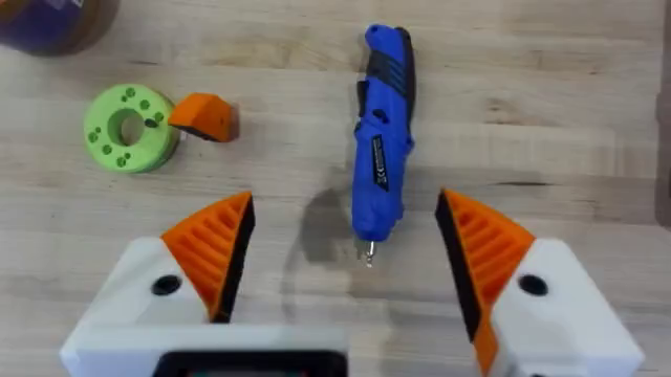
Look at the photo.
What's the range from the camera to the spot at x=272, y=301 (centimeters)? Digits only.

38.5

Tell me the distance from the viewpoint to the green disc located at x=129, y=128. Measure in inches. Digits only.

15.5

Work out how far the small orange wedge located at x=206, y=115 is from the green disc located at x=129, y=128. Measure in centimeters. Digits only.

11.8

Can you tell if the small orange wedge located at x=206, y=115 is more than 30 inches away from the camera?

no

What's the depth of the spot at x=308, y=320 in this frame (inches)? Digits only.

15.1

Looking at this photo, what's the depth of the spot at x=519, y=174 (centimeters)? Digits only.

38.3

